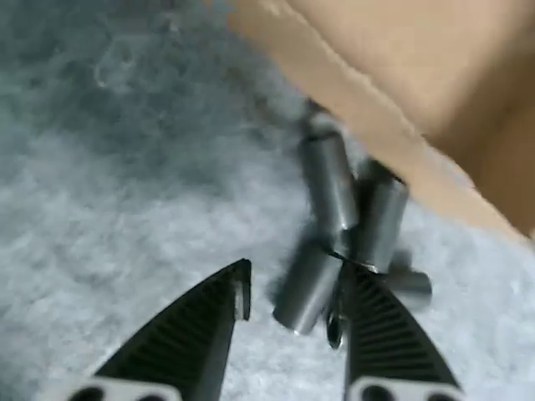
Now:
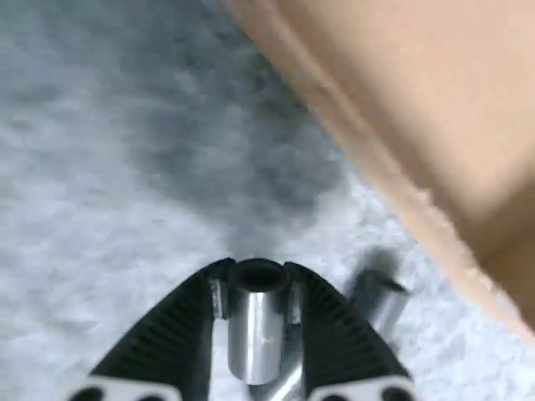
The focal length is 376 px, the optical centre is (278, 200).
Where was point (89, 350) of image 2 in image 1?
[119, 302]
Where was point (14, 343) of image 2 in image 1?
[45, 306]
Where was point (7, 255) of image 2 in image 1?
[26, 215]
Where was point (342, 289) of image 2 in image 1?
[346, 205]
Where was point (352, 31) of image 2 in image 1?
out of view
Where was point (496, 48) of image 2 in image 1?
out of view
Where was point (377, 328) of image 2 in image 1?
[386, 230]
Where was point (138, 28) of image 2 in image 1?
out of view
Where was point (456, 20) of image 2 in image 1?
out of view
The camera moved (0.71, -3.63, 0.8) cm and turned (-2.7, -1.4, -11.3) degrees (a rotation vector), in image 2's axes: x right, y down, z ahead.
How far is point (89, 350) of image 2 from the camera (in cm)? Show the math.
In image 1: (119, 302)
Lens distortion: small
With the camera's turn undone = (119, 302) rotated by (2.7, 1.4, 11.3) degrees = (116, 251)
Shift in y = 251 - 350 = -99 px
Pixels from centre = 251 - 200 = 51 px
Depth = (focal length · move down - pixels from centre · move ahead) / shift = (376 · (-3.63) - 51 · 0.8) / (-99) = (-1364.88 - 40.8) / (-99) = -1405.68 / (-99) = 14.2 cm
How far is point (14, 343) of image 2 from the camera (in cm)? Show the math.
In image 1: (45, 306)
Lens distortion: small
With the camera's turn undone = (45, 306) rotated by (2.7, 1.4, 11.3) degrees = (45, 240)
Shift in y = 240 - 343 = -103 px
Pixels from centre = 240 - 200 = 40 px
Depth = (focal length · move down - pixels from centre · move ahead) / shift = (376 · (-3.63) - 40 · 0.8) / (-103) = (-1364.88 - 32) / (-103) = -1396.88 / (-103) = 13.6 cm
